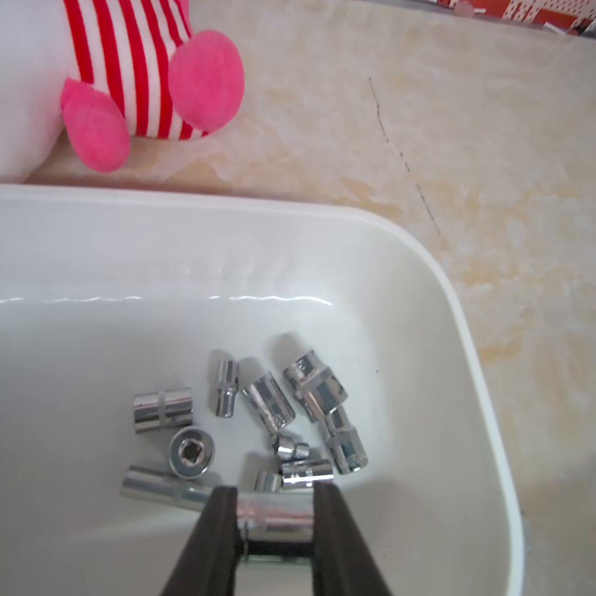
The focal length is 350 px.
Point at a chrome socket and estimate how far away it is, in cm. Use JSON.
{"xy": [161, 410], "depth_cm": 16.2}
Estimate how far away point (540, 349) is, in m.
0.245
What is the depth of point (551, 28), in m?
0.441
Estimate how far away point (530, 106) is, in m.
0.350
